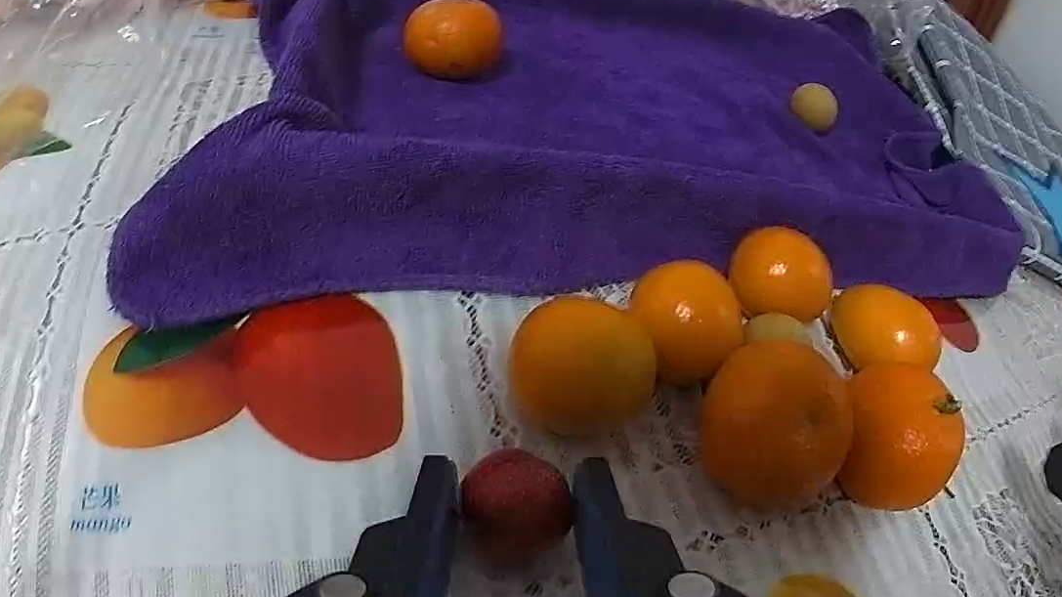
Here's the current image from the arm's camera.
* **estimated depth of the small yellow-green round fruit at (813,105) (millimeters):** 272
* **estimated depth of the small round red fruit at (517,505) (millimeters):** 112
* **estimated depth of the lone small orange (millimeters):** 220
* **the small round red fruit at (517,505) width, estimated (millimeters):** 22
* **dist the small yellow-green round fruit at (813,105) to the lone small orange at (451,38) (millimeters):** 188
